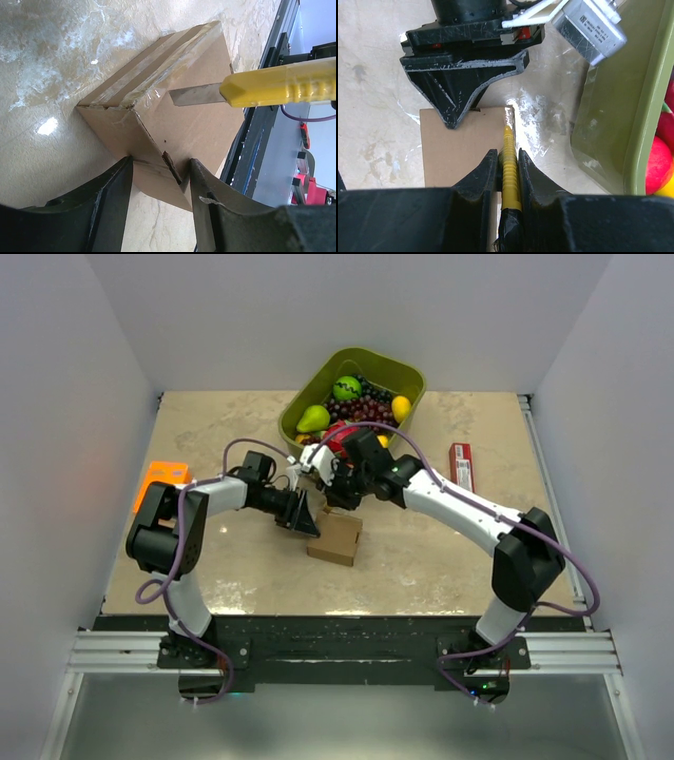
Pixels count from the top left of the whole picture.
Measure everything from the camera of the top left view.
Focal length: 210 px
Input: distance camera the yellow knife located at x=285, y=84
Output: 7.8 cm
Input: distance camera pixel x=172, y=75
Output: 12.3 cm
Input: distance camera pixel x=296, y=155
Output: 78.6 cm
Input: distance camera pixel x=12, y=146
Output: 11.6 cm
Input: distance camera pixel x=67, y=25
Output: 13.3 cm
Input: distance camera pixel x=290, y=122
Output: 65.3 cm
